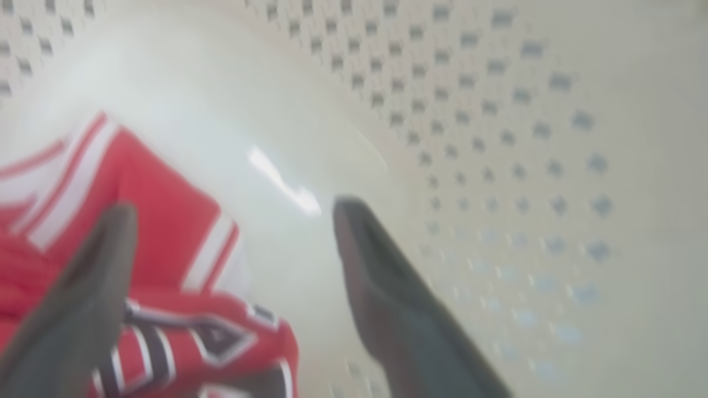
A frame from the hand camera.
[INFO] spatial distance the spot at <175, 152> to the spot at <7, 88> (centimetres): 8.5
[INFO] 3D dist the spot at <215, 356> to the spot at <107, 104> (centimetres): 14.6
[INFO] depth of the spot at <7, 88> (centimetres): 20.0
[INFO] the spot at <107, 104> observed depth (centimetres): 22.1
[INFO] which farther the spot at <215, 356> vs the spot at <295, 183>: spot at <295, 183>
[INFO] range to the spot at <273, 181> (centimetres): 24.5
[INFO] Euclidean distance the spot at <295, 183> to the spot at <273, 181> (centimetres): 1.1
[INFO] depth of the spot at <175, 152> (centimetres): 23.1
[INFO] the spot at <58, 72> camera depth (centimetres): 21.3
